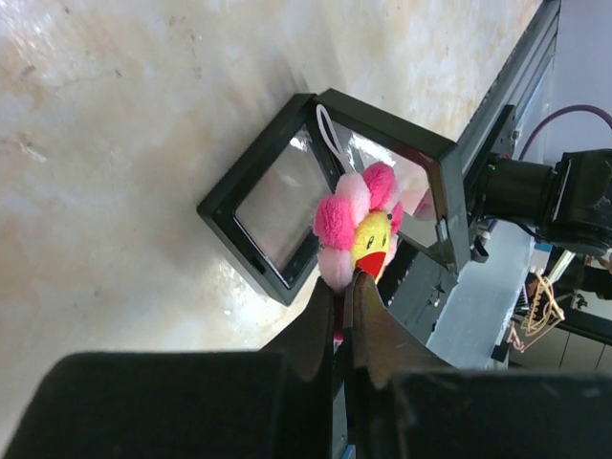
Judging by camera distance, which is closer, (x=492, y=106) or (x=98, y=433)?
(x=98, y=433)

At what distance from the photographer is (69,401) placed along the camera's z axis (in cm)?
3.3

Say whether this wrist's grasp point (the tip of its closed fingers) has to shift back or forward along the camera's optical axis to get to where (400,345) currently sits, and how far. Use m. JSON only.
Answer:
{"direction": "back", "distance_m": 0.062}

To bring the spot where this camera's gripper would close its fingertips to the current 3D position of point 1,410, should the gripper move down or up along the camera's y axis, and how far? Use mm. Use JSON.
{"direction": "down", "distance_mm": 30}

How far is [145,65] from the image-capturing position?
4.95 inches

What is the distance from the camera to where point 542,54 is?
511mm

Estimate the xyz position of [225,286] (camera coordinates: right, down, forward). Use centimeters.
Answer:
(-3.3, 2.3, 17.4)

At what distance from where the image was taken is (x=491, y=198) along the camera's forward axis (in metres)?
0.384

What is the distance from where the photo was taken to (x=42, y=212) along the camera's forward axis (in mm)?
115

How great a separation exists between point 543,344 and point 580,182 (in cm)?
435.3

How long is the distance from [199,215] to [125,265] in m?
0.030

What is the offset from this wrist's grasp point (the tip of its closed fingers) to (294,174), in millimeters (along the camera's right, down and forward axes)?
(-20, -44, 42)

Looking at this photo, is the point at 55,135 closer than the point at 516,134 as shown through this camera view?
Yes

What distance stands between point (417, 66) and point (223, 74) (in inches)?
6.14

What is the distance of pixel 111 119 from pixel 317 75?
0.313ft

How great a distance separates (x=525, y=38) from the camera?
44.6 cm

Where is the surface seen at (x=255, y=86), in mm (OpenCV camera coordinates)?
(-19, -54, 160)

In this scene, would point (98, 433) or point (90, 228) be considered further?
point (90, 228)

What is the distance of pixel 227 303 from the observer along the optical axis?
7.01 inches

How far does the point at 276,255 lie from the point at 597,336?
4.681m

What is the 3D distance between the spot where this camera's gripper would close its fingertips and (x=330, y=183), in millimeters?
74

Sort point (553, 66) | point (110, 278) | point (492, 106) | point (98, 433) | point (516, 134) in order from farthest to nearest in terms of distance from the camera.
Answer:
point (553, 66) > point (516, 134) > point (492, 106) > point (110, 278) > point (98, 433)

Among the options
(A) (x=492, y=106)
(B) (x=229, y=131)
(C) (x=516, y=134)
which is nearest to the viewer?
(B) (x=229, y=131)

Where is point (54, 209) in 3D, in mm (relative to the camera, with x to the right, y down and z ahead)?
(-67, -5, 117)

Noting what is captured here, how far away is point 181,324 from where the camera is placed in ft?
0.529

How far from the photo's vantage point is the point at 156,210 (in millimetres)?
141

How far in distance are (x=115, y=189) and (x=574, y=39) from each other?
64.8 cm
